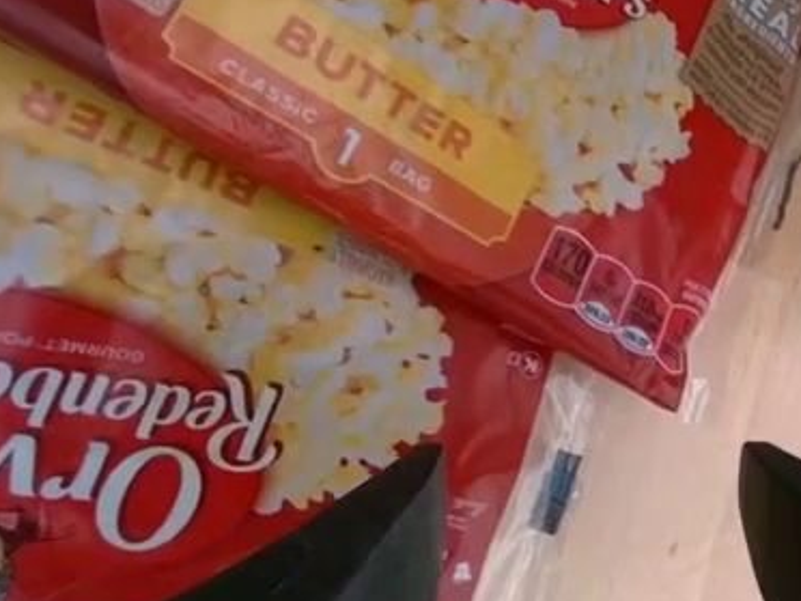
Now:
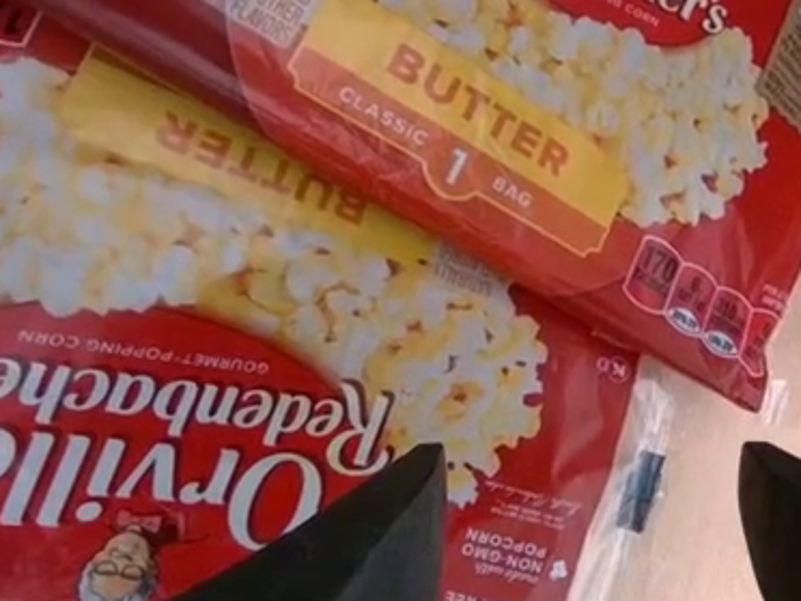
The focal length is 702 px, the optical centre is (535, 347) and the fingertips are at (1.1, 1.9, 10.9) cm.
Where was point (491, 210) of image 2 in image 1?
[387, 194]
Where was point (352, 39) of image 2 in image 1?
[235, 9]
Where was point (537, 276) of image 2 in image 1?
[438, 265]
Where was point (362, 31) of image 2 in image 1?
[248, 0]
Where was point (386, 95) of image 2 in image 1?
[273, 70]
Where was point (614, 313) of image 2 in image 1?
[525, 306]
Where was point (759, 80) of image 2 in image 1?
[683, 68]
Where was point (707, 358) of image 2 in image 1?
[621, 354]
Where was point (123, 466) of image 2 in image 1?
out of view
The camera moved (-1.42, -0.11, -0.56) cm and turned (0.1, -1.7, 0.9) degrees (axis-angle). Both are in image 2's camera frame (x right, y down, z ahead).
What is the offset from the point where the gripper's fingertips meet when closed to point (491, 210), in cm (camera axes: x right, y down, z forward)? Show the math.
In image 1: (387, 194)
Lens distortion: small
With the camera's turn undone = (387, 194) rotated by (-0.1, 1.7, -0.9) degrees = (406, 198)
Shift in x = 406 − 491 = -85 px
Pixels from centre = 406 − 535 = -129 px
Depth = (focal length × move right − pixels from centre × move ahead) ÷ shift = (702 × (-1.42) − (-129) × (-0.56)) ÷ (-85) = (-996.84 − 72.24) ÷ (-85) = -1069.08 ÷ (-85) = 12.6 cm
Right of the camera = (x − centre x) × depth ÷ focal length = (491 − 535) × 12.6 ÷ 702 = -0.8 cm
Down from the camera = (y − centre y) × depth ÷ focal length = (210 − 347) × 12.6 ÷ 702 = -2.5 cm
From the fingertips = (right, down, depth) − fingertips = (-0.8, -2.5, 12.6) − (1.1, 1.9, 10.9) = (-1.9, -4.4, 1.7) cm
Between the fingers? no
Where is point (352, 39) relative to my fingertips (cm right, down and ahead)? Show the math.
In image 1: (235, 9)
Lens distortion: small
With the camera's turn undone = (235, 9) rotated by (-0.1, 1.7, -0.9) degrees = (254, 19)
Shift in x = 254 − 352 = -98 px
Pixels from centre = 254 − 535 = -281 px
Depth = (focal length × move right − pixels from centre × move ahead) ÷ shift = (702 × (-1.42) − (-281) × (-0.56)) ÷ (-98) = (-996.84 − 157.36) ÷ (-98) = -1154.2 ÷ (-98) = 11.8 cm
Right of the camera = (x − centre x) × depth ÷ focal length = (352 − 535) × 11.8 ÷ 702 = -3.1 cm
Down from the camera = (y − centre y) × depth ÷ focal length = (39 − 347) × 11.8 ÷ 702 = -5.2 cm
From the fingertips = (right, down, depth) − fingertips = (-3.1, -5.2, 11.8) − (1.1, 1.9, 10.9) = (-4.2, -7.1, 0.9) cm
Between the fingers? no
